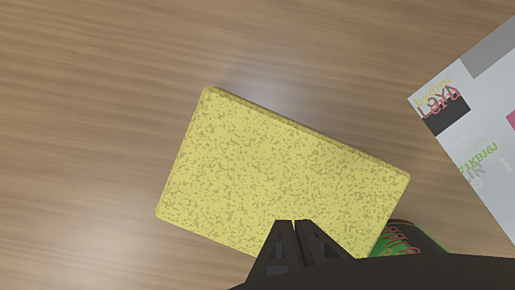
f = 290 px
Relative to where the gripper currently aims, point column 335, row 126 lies 0.030m right and 0.033m up.
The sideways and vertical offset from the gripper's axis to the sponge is 0.005m left and 0.012m up.
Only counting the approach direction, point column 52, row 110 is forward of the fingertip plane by 0.063m.
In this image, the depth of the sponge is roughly 0.135m.
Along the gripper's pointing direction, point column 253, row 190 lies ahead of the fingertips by 0.033m.
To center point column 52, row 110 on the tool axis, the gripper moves 0.124m left and 0.041m up.
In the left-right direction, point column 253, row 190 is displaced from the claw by 0.015m left.
